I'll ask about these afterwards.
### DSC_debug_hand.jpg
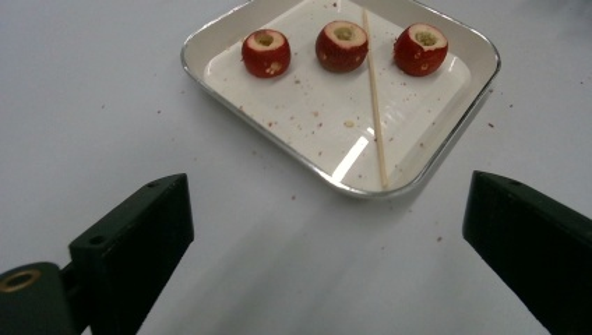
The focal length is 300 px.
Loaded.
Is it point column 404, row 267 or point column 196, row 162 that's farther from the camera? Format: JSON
{"estimate": "point column 196, row 162"}

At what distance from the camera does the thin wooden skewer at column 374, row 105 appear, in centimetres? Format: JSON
{"estimate_cm": 17.6}

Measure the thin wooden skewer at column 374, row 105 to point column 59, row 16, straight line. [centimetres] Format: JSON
{"estimate_cm": 22.4}

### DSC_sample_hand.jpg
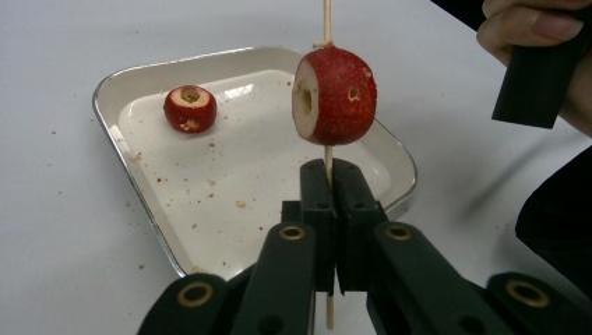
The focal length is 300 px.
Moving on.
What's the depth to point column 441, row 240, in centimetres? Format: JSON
{"estimate_cm": 18.1}

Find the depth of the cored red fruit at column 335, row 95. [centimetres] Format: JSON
{"estimate_cm": 7.7}

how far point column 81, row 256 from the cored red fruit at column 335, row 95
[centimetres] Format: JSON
{"estimate_cm": 12.7}

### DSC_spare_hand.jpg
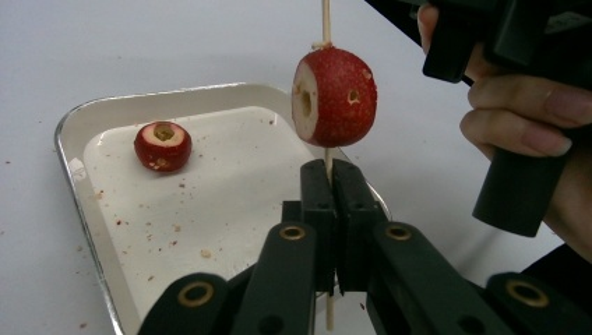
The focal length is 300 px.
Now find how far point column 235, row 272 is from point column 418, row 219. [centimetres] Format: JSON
{"estimate_cm": 13.9}

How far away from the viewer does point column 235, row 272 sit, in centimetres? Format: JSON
{"estimate_cm": 14.8}

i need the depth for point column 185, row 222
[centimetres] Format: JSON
{"estimate_cm": 15.6}

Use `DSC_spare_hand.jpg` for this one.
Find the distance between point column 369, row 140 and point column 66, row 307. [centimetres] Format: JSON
{"estimate_cm": 22.6}

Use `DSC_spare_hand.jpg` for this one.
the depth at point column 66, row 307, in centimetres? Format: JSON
{"estimate_cm": 11.9}

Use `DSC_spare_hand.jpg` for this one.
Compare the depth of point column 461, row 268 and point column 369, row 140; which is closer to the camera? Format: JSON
{"estimate": "point column 461, row 268"}

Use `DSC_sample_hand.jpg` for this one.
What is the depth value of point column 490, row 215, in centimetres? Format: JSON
{"estimate_cm": 20.5}

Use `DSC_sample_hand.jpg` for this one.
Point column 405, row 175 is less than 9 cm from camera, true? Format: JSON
{"estimate": false}

